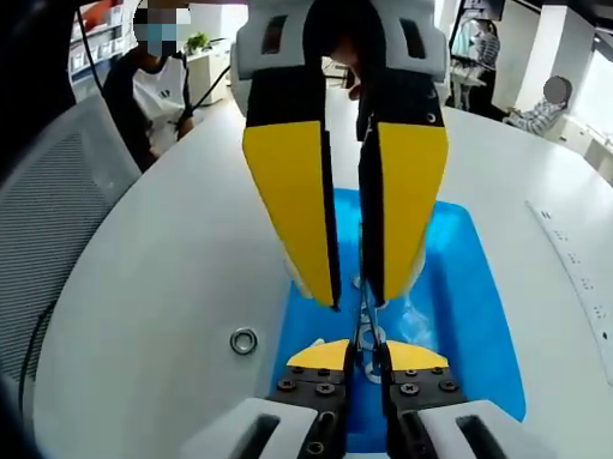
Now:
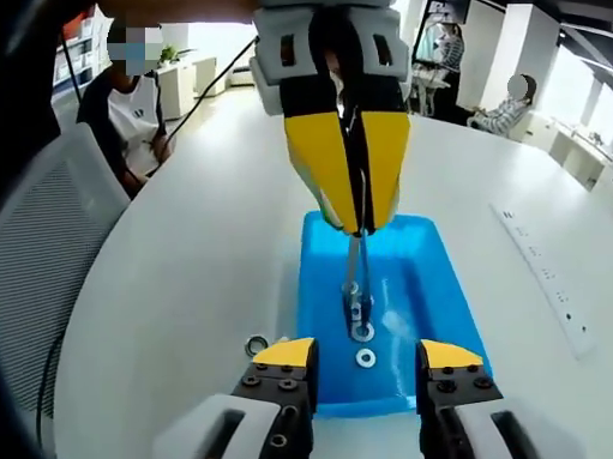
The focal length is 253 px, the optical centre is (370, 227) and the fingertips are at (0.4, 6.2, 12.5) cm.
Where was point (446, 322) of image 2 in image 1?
[474, 331]
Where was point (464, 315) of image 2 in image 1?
[499, 324]
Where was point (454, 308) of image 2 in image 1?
[486, 315]
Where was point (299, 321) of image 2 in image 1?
[286, 316]
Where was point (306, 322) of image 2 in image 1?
[297, 319]
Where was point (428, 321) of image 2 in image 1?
[453, 328]
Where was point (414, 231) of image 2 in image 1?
[445, 221]
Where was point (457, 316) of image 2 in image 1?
[489, 325]
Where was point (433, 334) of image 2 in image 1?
[455, 344]
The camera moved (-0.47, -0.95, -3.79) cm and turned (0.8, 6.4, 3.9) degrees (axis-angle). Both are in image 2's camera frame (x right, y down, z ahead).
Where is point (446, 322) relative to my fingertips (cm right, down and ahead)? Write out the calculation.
Match in image 1: (474, 331)
Lens distortion: too large to triangulate
Depth by eye ≈ 18.7 cm
Right of the camera ≈ 6.2 cm
Down from the camera ≈ 7.6 cm
Offset = (right, down, depth) - fingertips = (6.2, 7.6, 18.7) - (0.4, 6.2, 12.5) = (5.8, 1.4, 6.2) cm
Would the fingertips close on that exact spot? no
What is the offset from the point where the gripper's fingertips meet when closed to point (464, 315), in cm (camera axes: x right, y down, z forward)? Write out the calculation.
Match in image 1: (499, 324)
Lens distortion: too large to triangulate
Depth by eye ≈ 16.9 cm
Right of the camera ≈ 6.9 cm
Down from the camera ≈ 6.5 cm
Offset = (right, down, depth) - fingertips = (6.9, 6.5, 16.9) - (0.4, 6.2, 12.5) = (6.5, 0.3, 4.4) cm
Would the fingertips close on that exact spot? no
